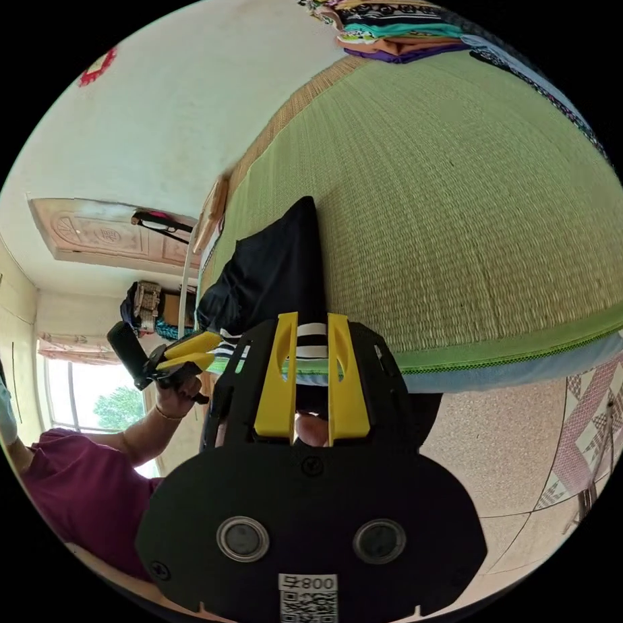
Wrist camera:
Tell me: pixel x=326, y=285 or pixel x=453, y=205, which is nearer the camera?
(A) pixel x=453, y=205
(B) pixel x=326, y=285
=> A
Tell me: pixel x=363, y=184 or pixel x=212, y=176, which is nearer the camera?
(A) pixel x=363, y=184
(B) pixel x=212, y=176
=> A
Tell me: pixel x=400, y=321 or pixel x=169, y=453, which is nearer the camera?
(A) pixel x=400, y=321
(B) pixel x=169, y=453
=> A
What is the distance between the camera and pixel x=383, y=197?
(A) 0.083 metres
(B) 0.236 metres
(C) 0.140 metres
=> B
Tell me how far it is between pixel x=453, y=205 and pixel x=383, y=197.
(A) 0.027 metres
(B) 0.204 metres
(C) 0.103 metres
(D) 0.052 metres
=> C
